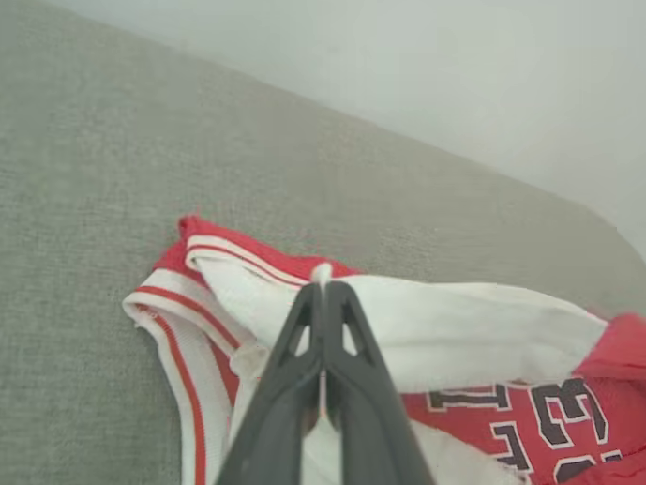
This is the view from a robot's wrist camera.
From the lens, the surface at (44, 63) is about 258 millimeters away.
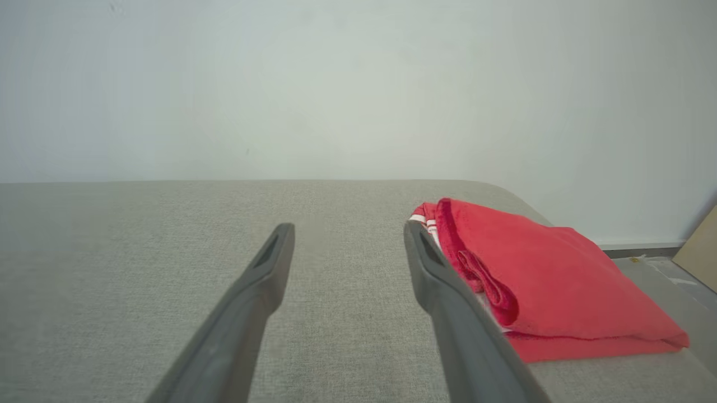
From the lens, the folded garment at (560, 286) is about 221 millimeters away.
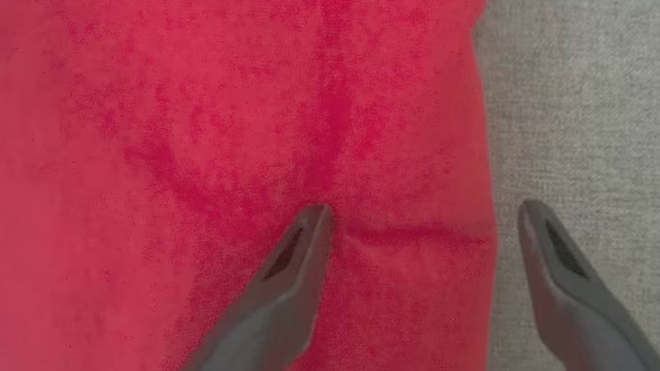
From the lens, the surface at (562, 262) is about 87 millimeters away.
